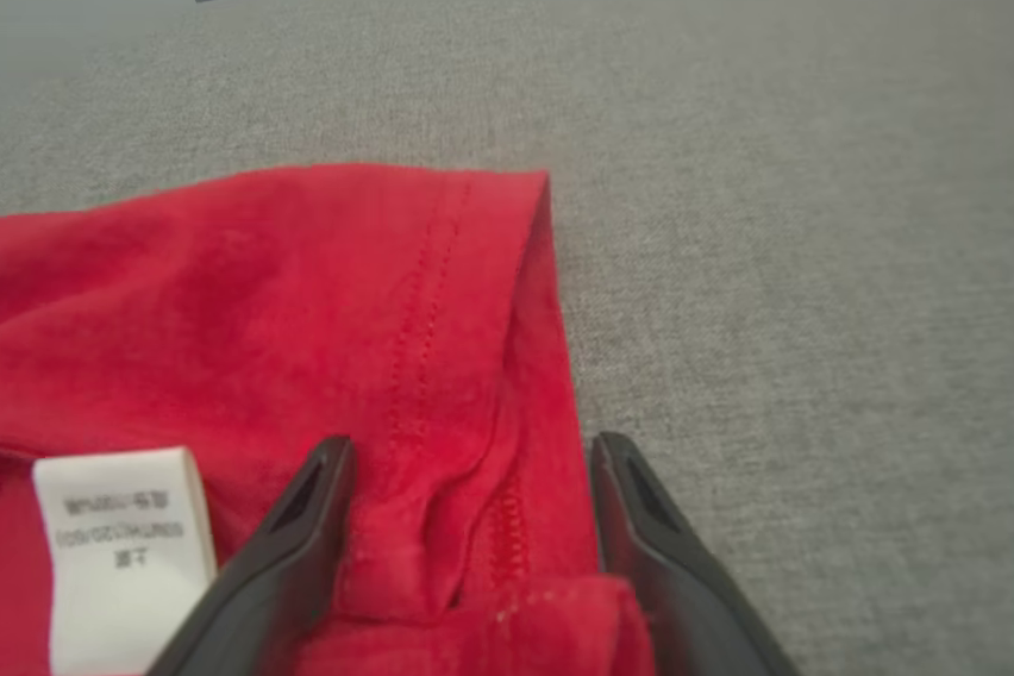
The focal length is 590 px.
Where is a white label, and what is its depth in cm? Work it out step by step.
Pixel: (123, 500)
Edge pixels: (53, 570), (213, 555)
Span in pixels = sqrt((213 - 53)**2 + (570 - 555)**2) = 161 px
Actual span ~ 2.3 cm
Depth = focal length * actual span / span in pixels = 590 * 2.3 / 161 = 8.4 cm
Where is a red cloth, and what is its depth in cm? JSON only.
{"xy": [255, 313], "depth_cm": 10.4}
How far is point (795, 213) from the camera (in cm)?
12.0
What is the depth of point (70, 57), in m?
0.248
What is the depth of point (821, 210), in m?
0.120
